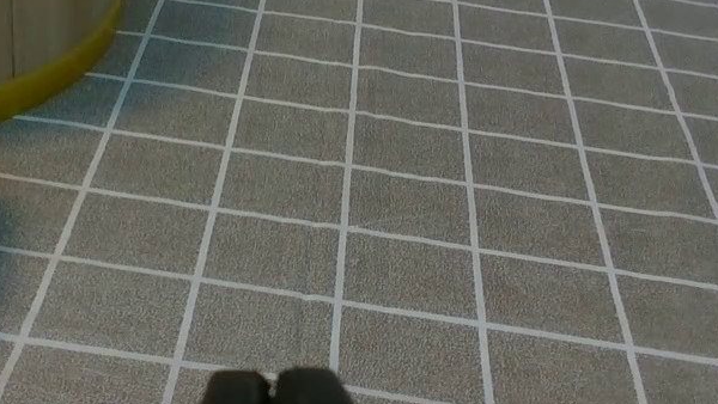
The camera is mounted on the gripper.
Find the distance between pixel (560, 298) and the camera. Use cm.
Roughly 37.3cm
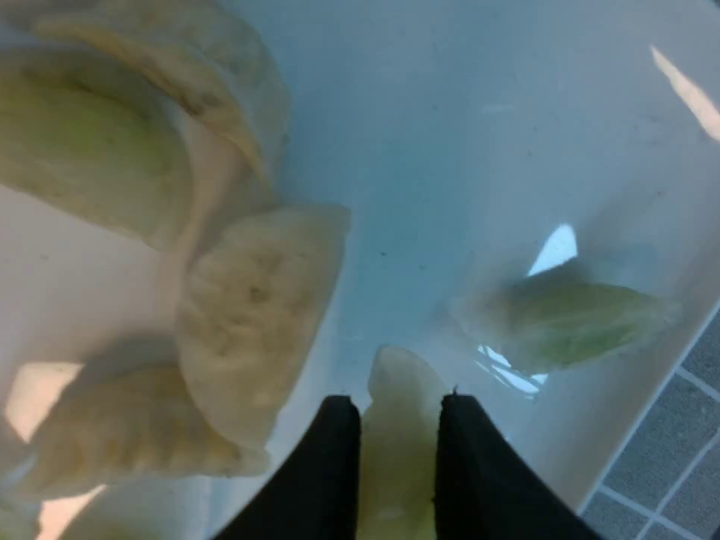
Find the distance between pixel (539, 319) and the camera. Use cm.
Roughly 17.9cm
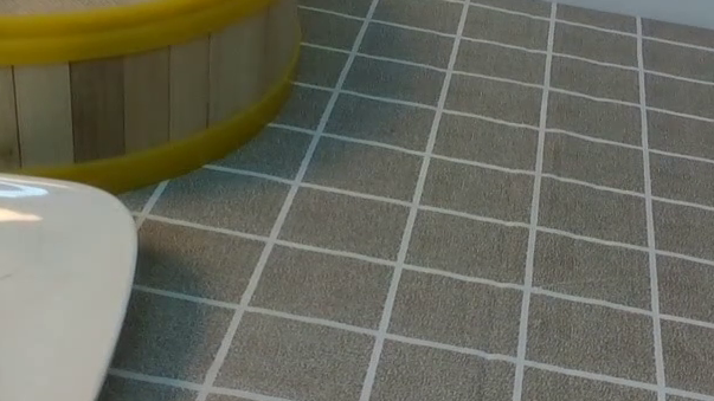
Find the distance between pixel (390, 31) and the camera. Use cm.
Roughly 53.6cm
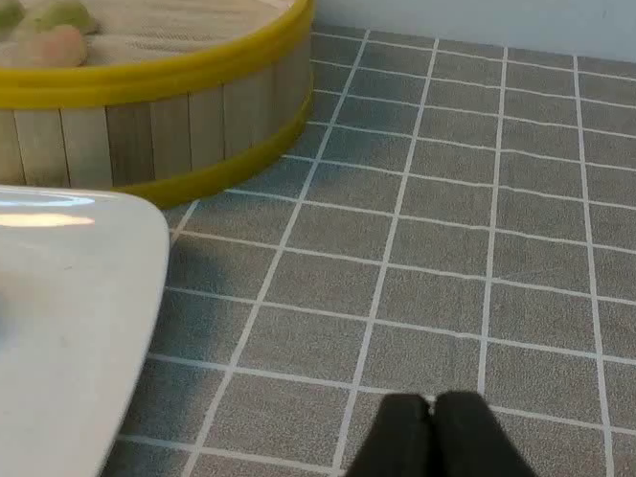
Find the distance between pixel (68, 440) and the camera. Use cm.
Roughly 29.6cm
